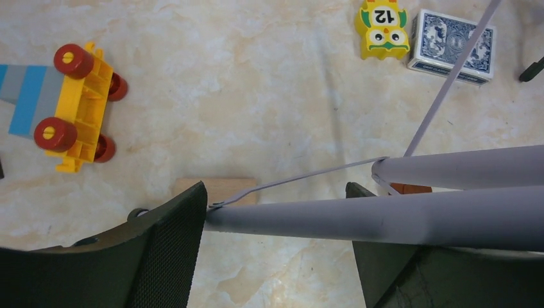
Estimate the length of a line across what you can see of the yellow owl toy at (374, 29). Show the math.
True size ≈ 5.0 cm
Endpoints: (357, 30), (404, 29)
Size in pixels = √((404 - 357)² + (30 - 29)²) = 47 px
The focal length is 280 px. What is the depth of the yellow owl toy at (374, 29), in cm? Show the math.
Depth = focal length · true size / size in pixels = 280 · 5.0 / 47 = 29.8 cm
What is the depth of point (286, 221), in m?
0.101
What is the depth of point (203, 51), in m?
0.299
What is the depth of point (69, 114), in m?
0.229
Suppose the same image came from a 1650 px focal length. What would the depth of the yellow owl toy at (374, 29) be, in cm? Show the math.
Depth = focal length · true size / size in pixels = 1650 · 5.0 / 47 = 175.5 cm
